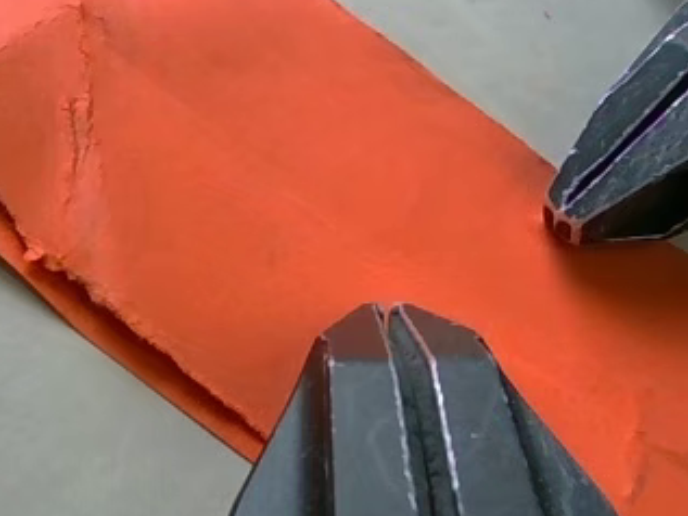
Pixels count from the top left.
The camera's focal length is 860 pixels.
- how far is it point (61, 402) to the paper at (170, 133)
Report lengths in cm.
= 3.9
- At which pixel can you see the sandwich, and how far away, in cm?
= not in view
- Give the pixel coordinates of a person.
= not in frame
